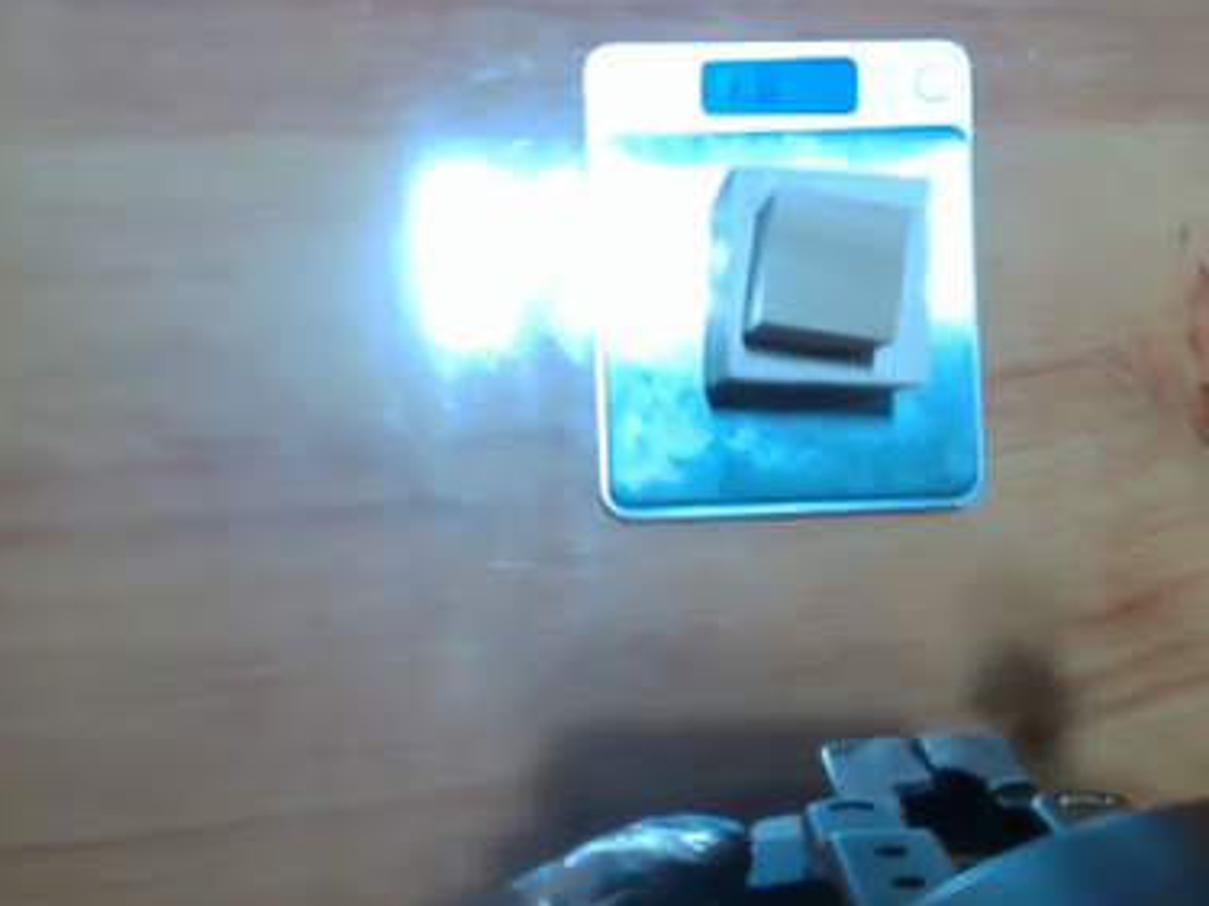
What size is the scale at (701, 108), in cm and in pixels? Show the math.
True size ≈ 12.8 cm
Edge pixels: (776, 43), (793, 513)
Size in the image = √((793 - 776)² + (513 - 43)²) = 470 px
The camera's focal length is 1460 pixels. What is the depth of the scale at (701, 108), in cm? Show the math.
Depth = focal length × true size / size in the image = 1460 × 12.8 / 470 = 39.8 cm
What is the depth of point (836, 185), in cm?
34.2
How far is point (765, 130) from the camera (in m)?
0.396
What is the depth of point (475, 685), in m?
0.400
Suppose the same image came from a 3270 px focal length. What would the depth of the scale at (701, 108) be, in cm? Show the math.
Depth = focal length × true size / size in the image = 3270 × 12.8 / 470 = 89.1 cm
